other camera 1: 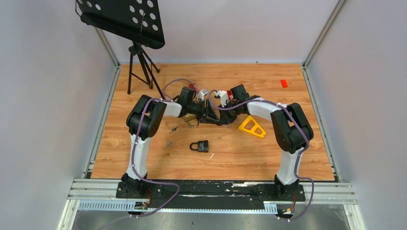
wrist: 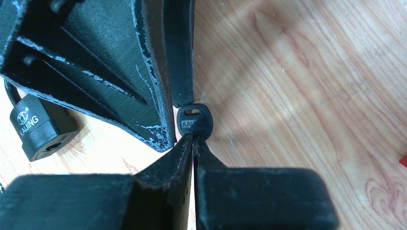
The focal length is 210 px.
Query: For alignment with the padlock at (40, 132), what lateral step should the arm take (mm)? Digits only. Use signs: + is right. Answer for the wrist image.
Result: -132
